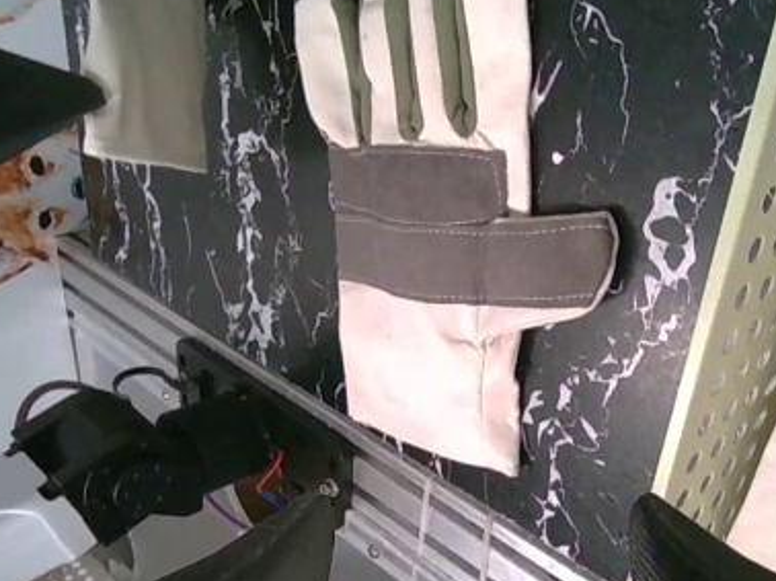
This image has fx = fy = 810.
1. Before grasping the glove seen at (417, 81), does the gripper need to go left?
Yes.
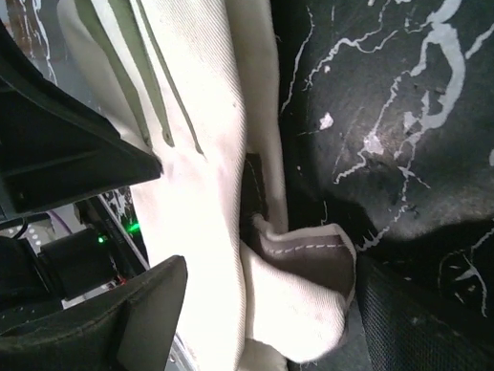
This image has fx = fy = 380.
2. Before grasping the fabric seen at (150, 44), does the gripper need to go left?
Yes.
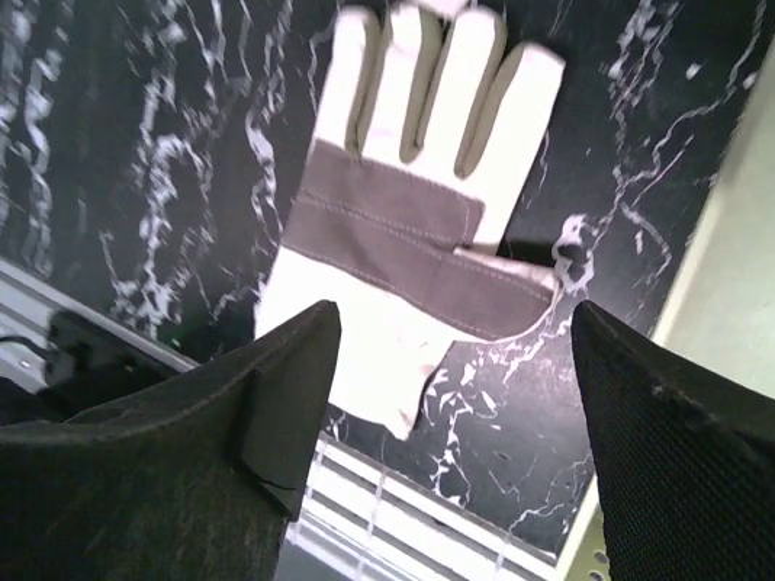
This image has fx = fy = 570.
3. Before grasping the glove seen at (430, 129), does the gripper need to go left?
Yes.
